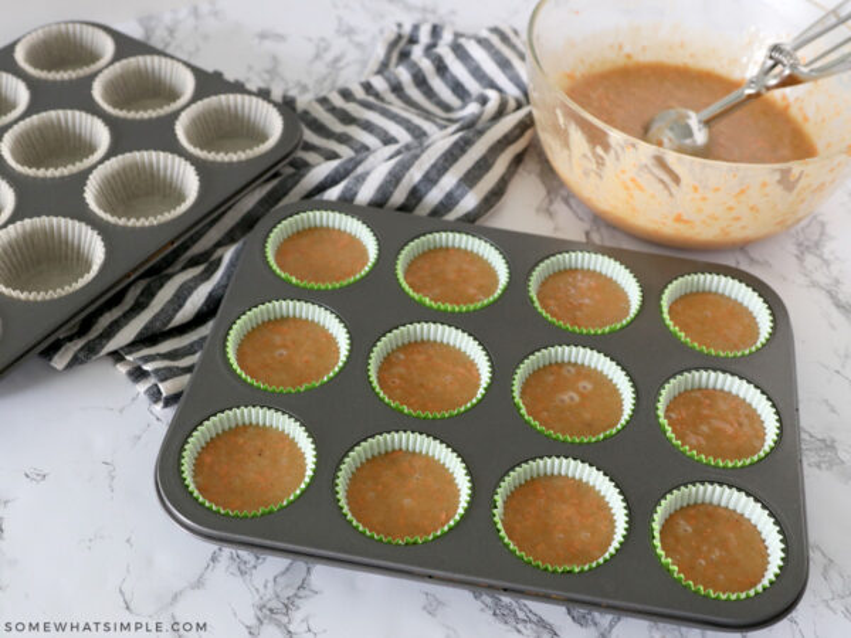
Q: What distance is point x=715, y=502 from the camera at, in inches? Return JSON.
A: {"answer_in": 31.3}
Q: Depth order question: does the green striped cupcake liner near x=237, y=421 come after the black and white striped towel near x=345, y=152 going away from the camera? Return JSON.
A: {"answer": false}
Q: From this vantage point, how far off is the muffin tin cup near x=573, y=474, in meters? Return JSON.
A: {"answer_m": 0.802}
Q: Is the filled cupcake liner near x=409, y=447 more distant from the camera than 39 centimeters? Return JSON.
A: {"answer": true}
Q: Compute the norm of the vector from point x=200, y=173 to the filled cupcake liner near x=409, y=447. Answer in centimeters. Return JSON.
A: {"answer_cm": 23.5}
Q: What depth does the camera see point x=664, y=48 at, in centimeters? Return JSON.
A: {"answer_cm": 101.4}
